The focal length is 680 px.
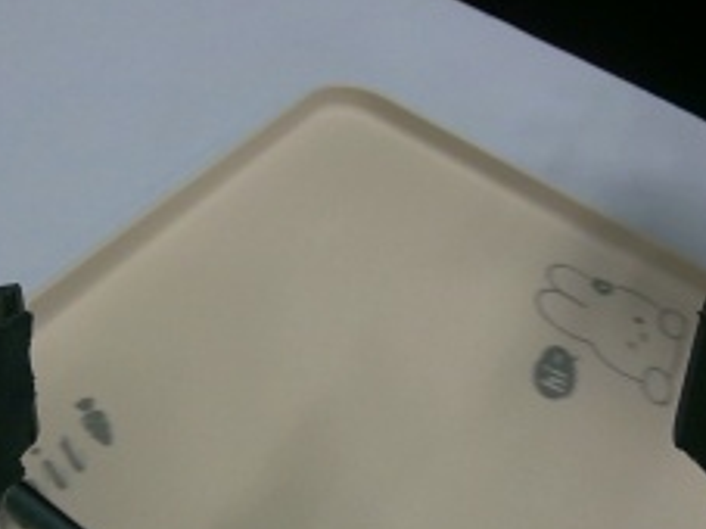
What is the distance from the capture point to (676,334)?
0.343 metres

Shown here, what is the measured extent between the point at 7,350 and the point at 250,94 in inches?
12.83

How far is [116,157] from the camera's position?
0.317 meters

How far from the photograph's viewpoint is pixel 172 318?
260mm

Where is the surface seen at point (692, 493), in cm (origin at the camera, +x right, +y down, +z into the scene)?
(13.5, 9.2, 27.8)

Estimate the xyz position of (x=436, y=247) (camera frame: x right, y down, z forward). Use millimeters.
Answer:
(40, -8, 337)

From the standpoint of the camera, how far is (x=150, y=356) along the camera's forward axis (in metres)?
0.245

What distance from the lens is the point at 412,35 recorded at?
0.491 meters

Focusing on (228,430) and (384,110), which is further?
(384,110)

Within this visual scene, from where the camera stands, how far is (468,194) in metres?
0.374

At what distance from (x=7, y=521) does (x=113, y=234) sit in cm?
11.7

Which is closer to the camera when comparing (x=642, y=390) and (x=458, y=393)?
(x=458, y=393)

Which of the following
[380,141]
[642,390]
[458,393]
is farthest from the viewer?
[380,141]

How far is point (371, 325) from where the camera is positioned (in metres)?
0.289

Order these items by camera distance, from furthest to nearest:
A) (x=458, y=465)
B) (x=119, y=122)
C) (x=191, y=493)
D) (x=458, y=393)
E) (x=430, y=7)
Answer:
(x=430, y=7) → (x=119, y=122) → (x=458, y=393) → (x=458, y=465) → (x=191, y=493)

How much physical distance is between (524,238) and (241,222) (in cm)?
15.0

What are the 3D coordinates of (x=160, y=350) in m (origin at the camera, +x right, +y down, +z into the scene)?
(-0.073, 0.032, 0.249)

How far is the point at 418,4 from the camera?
0.530 meters

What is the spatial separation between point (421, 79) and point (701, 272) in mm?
203

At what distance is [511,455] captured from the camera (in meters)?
0.264

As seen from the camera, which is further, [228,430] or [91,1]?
[91,1]

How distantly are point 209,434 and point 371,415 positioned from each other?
6.3 cm

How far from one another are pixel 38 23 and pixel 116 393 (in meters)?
0.252
